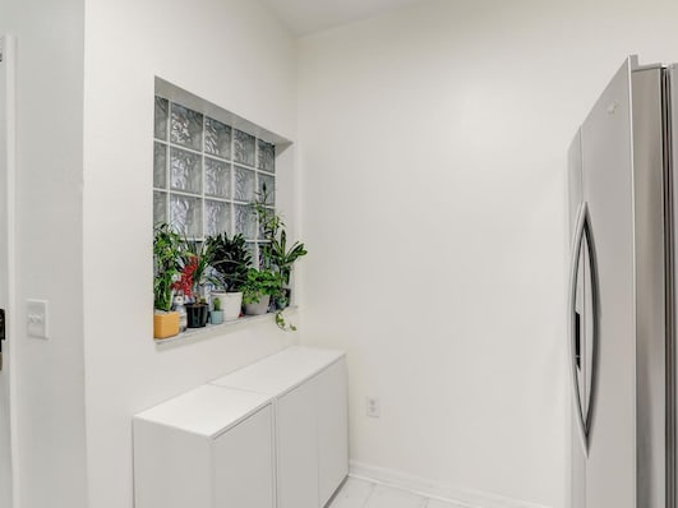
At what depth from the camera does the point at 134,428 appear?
1350 mm

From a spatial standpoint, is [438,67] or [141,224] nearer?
[141,224]

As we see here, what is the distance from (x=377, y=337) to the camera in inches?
87.1

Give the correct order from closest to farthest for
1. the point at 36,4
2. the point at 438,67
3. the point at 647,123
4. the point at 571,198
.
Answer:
the point at 647,123 < the point at 36,4 < the point at 571,198 < the point at 438,67

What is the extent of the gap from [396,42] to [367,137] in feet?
1.83

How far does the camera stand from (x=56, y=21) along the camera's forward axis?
4.11ft

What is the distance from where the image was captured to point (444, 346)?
2.05 m

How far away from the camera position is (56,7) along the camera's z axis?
49.3 inches

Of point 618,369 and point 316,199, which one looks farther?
point 316,199

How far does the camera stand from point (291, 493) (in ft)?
5.37

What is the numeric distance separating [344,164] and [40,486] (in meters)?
2.01

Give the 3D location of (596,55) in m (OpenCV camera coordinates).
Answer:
(1.20, -0.93, 1.72)

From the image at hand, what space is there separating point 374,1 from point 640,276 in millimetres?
1983

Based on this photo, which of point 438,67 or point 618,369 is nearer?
point 618,369

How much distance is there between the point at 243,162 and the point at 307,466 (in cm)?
166

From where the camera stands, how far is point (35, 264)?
1317mm

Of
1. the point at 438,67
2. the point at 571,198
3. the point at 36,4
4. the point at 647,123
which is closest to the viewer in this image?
the point at 647,123

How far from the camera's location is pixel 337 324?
2.32 meters

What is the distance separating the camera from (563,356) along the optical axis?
1811 mm

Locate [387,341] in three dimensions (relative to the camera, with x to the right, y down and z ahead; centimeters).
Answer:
(28, 51, 219)

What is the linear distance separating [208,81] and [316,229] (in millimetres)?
1030

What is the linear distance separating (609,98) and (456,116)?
107cm

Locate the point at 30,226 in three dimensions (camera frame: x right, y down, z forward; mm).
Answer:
(-1111, -99, 1332)
